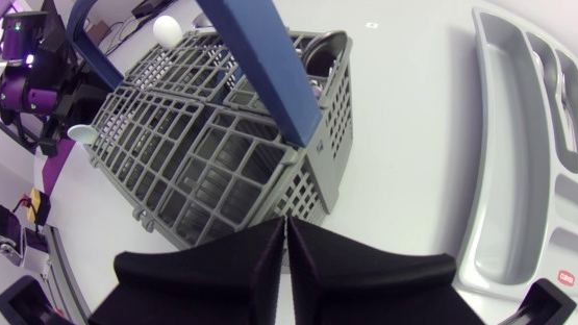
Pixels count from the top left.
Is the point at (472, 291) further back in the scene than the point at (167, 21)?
No
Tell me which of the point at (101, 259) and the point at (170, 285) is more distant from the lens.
The point at (101, 259)
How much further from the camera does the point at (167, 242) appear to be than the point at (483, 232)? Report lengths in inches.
3.3 inches
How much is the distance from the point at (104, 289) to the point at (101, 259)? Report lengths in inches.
1.8 inches
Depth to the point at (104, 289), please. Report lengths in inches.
8.8 inches
